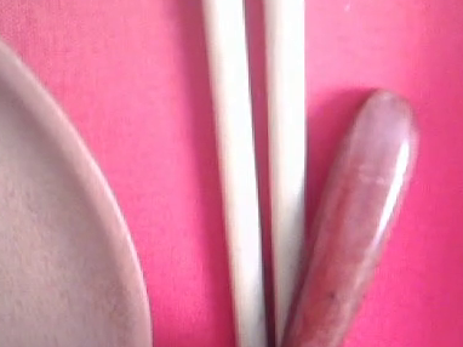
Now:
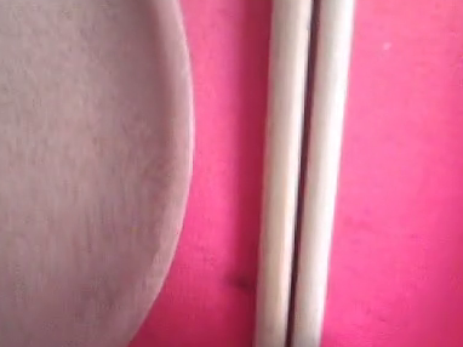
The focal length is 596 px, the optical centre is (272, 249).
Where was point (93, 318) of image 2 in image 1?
out of view
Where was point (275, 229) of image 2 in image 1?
[247, 340]
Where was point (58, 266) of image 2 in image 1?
out of view
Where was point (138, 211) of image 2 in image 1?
out of view
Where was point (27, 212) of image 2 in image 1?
out of view
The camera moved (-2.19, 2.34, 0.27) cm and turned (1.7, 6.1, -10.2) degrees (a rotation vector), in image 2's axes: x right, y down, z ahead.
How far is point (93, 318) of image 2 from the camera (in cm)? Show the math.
Same point in image 1: out of view, so can't triangulate
Depth ≈ 11.7 cm
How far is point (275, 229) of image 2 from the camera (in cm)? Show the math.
Same point in image 1: (247, 340)
Lens distortion: small
Corrected for the turn = (247, 340) rotated by (-1.7, -6.1, 10.2) degrees = (165, 348)
Shift in y = 348 − 229 = 119 px
Pixels from centre = 348 − 249 = 99 px
Depth = (focal length × move down − pixels from centre × move ahead) ÷ shift = (596 × 2.34 − 99 × 0.27) ÷ 119 = (1394.64 − 26.73) ÷ 119 = 1367.91 ÷ 119 = 11.5 cm
